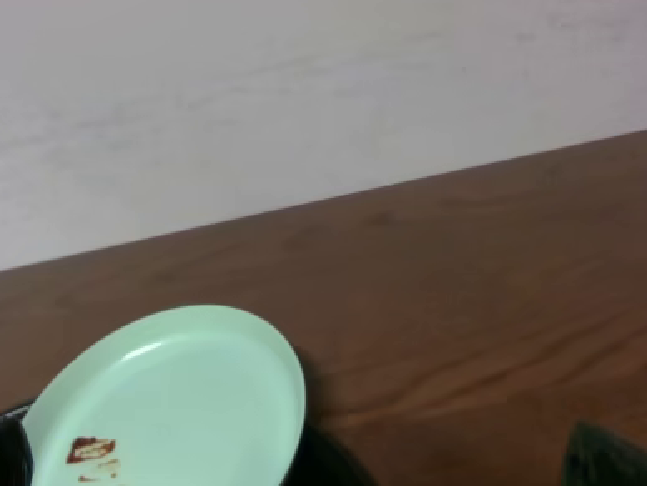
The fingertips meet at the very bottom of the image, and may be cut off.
How far should the hand move laterally to line up with the plate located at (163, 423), in centimetres?

left: 7.6 centimetres

Along the gripper's forward direction, how far do the fingertips have left to the plate, in centimetres?

18.2 centimetres

